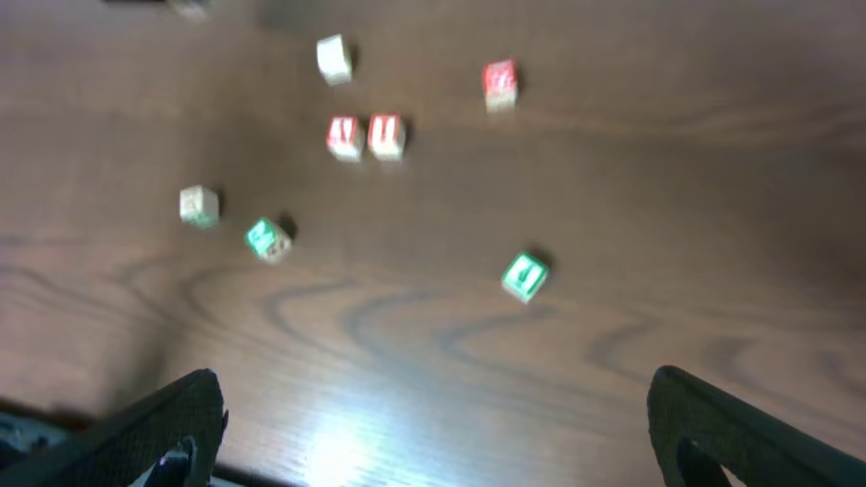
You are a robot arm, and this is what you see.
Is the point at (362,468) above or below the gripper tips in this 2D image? Below.
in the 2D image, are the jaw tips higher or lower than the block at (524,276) Lower.
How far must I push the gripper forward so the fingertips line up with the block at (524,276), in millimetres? Roughly 265 millimetres.
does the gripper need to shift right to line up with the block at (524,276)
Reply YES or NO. YES.
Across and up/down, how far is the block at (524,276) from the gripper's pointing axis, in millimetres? 81 millimetres to the right, 116 millimetres down.
